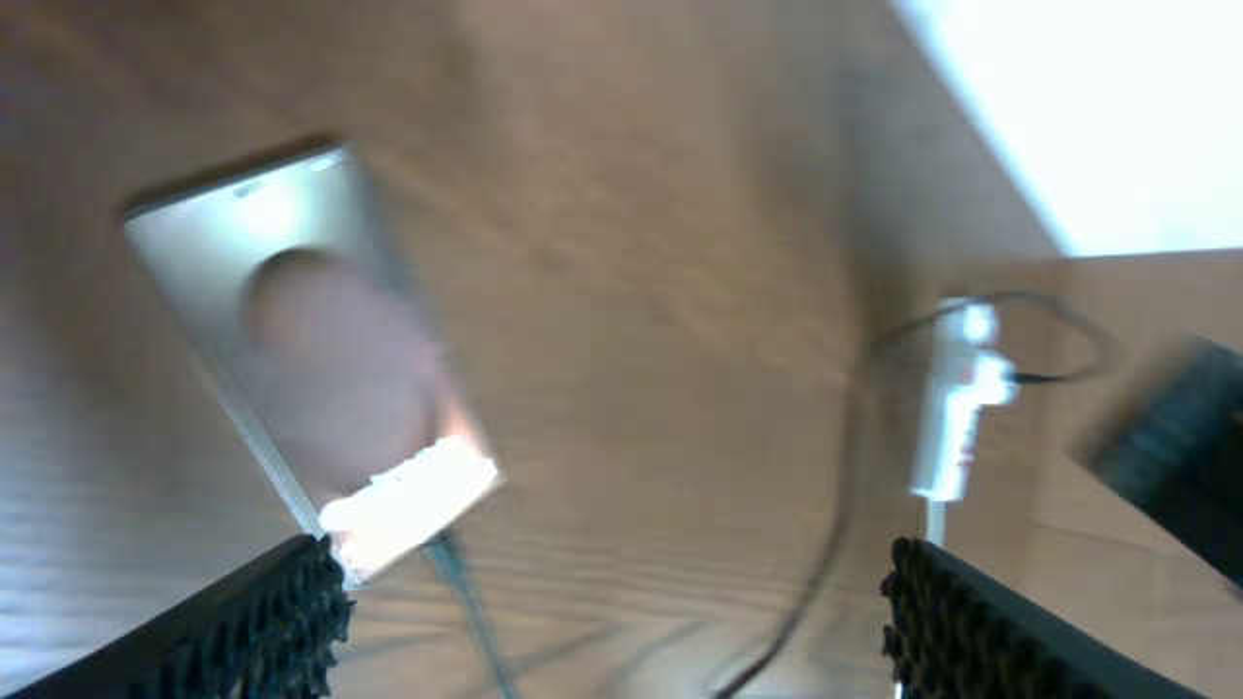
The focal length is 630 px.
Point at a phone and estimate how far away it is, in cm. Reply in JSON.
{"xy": [352, 416], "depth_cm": 25.0}
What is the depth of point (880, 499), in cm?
58.5
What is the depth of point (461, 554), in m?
0.295
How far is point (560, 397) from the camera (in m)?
0.329
